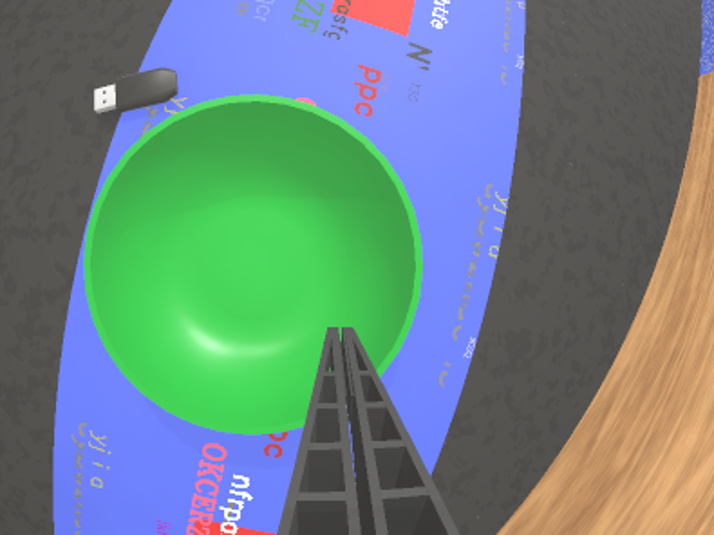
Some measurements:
Q1. Tell me the distance between the camera and point (232, 188).
1) 510 millimeters
2) 164 millimeters
3) 289 millimeters
A1. 2

Q2. In three-dimensional space, how far apart are point (420, 449) and the bowl at (248, 259)?
1) 87 millimeters
2) 57 millimeters
3) 131 millimeters
4) 198 millimeters
A2. 3

Q3. In terms of depth, which comes first from the camera: point (474, 212) or the USB stick at (138, 91)?
1) point (474, 212)
2) the USB stick at (138, 91)
A3. 2

Q4. Tell me how far into the scene the bowl at (248, 259) sits, measured from the camera.
1) 167 millimeters
2) 87 millimeters
A4. 1

Q5. How far is it from point (232, 188) over to the USB stick at (138, 91)?
1) 7 millimeters
2) 15 millimeters
3) 69 millimeters
4) 32 millimeters
A5. 3

Q6. Distance, point (528, 402) to point (431, 436)?
1) 65 millimeters
2) 43 millimeters
3) 28 millimeters
4) 98 millimeters
A6. 1

